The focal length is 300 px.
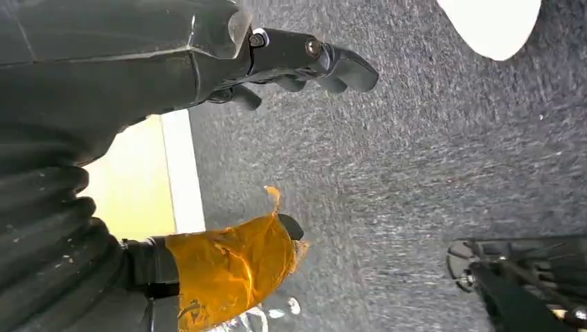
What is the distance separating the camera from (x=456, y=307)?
1.777 ft

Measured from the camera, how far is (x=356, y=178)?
68.1 cm

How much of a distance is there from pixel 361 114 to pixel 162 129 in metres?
0.95

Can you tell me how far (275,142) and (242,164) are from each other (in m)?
0.19

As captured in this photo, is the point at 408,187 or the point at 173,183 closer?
the point at 408,187

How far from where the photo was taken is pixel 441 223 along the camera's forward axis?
1.800 ft

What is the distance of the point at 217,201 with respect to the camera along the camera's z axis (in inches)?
45.83

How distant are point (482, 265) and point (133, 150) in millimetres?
1223

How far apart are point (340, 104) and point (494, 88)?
12.37 inches

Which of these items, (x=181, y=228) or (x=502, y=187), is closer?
(x=502, y=187)

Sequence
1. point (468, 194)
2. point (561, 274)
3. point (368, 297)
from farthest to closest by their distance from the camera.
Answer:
point (368, 297) → point (468, 194) → point (561, 274)

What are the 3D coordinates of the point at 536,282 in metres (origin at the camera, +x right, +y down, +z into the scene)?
(0.346, 0.168, 0.427)

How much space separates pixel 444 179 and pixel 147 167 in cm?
111.1

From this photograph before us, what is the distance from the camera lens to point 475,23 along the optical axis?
1.356 ft

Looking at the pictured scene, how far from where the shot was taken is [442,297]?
1.836ft

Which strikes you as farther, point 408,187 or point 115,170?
point 115,170

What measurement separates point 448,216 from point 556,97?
245mm

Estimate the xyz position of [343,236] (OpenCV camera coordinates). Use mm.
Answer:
(110, 167, 724)

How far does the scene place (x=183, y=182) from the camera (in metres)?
1.27

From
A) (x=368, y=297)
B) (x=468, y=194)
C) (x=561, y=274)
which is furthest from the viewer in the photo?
(x=368, y=297)

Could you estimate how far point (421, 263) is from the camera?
1.912 feet

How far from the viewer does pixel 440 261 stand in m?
0.56

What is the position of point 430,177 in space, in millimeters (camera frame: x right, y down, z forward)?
(248, 18, 557)
